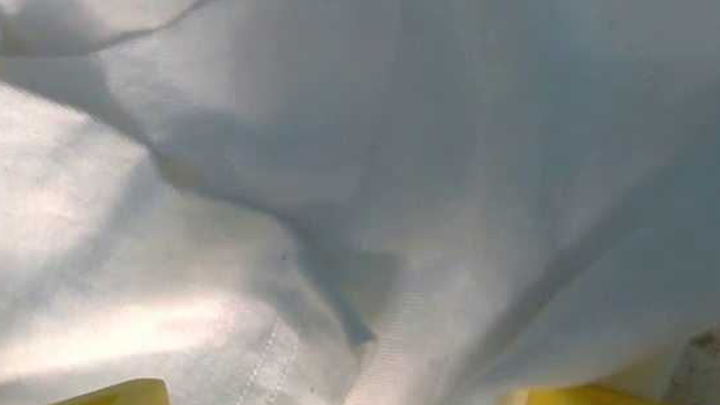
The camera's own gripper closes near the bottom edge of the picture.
<question>How much should the claw move across and up or down to aim at the white cloth @ (356, 167)? Answer in a sentence.</question>
<answer>Shift 0.1 centimetres to the right and 3.5 centimetres up.</answer>
<question>In the direction the gripper is pointing, how far off is the white cloth @ (356, 167)? Tell me briefly.</question>
<answer>2.9 centimetres in the pointing direction.</answer>
